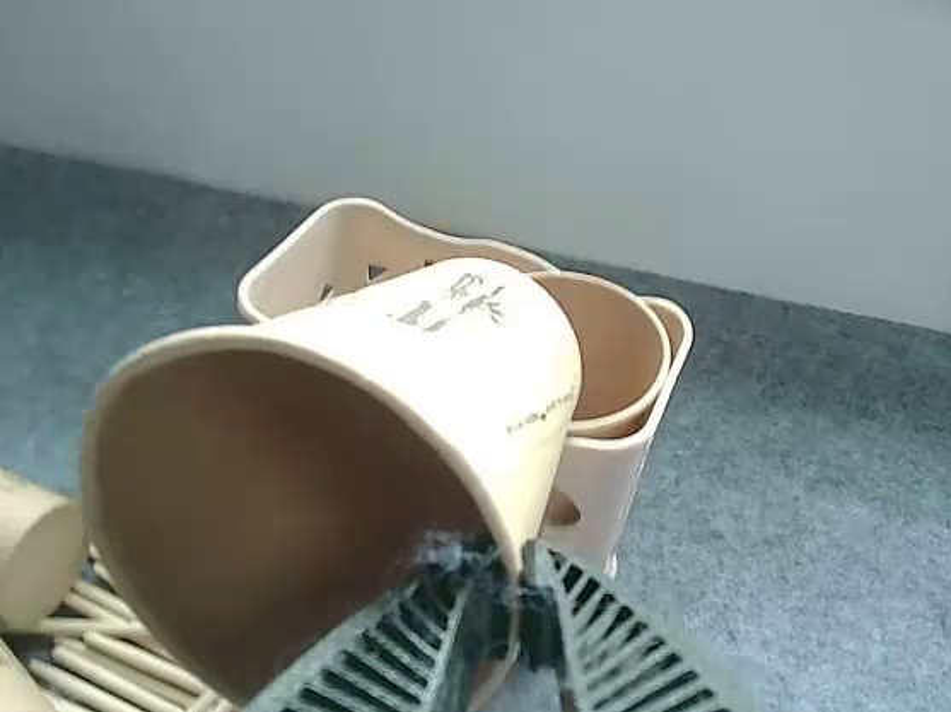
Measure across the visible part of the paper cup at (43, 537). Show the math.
Actual size ≈ 5.7 cm
Edge pixels: (43, 489), (43, 617)
Size in the image = 617 − 489 = 128 px
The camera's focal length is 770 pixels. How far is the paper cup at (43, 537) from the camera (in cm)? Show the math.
Depth = focal length × actual size / size in the image = 770 × 5.7 / 128 = 34.3 cm
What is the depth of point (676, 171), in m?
0.495
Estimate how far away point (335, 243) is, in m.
0.301
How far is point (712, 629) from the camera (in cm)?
37.5
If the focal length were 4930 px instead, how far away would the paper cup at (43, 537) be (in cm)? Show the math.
Depth = focal length × actual size / size in the image = 4930 × 5.7 / 128 = 219.5 cm
